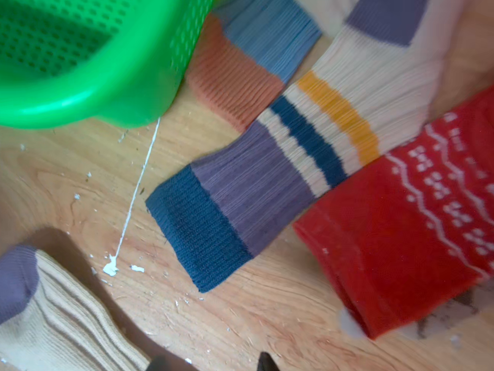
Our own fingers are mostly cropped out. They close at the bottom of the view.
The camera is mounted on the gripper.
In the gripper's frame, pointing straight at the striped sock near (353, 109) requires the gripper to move up.
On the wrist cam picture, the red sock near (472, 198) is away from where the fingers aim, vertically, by 3.6 cm up.
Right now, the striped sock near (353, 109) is 15.7 cm from the gripper tips.
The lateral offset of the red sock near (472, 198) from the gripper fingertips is 14.3 cm to the right.
